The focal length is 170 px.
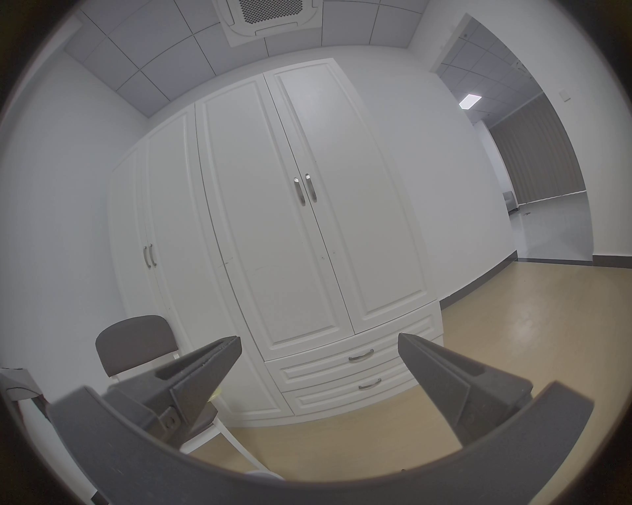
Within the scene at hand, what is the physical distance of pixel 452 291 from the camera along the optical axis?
121.3 cm

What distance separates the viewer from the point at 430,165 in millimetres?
1189

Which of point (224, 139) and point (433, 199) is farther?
point (433, 199)

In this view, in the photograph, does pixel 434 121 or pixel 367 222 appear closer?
pixel 367 222

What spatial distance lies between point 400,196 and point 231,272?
74.0cm

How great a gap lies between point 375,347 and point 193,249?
2.815 ft

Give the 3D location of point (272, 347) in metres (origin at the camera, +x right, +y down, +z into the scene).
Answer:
(-0.180, 0.386, 0.633)

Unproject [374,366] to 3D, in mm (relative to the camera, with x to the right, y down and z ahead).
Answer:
(252, 495, 638)

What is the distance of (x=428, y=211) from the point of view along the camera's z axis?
1201mm

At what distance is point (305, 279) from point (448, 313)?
1262 mm

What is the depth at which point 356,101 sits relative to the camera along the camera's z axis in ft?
2.016

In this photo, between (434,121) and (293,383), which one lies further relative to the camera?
(434,121)

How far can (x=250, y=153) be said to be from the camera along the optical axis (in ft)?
2.021

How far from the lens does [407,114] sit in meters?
1.172

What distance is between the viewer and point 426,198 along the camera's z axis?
3.931 feet

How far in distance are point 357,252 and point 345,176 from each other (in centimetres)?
30.2

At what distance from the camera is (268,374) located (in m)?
0.635

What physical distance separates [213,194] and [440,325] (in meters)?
1.138

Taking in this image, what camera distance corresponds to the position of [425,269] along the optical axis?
0.639 metres

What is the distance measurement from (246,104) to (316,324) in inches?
40.60

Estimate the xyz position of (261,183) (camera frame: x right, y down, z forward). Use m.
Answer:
(-0.213, -0.272, 0.620)
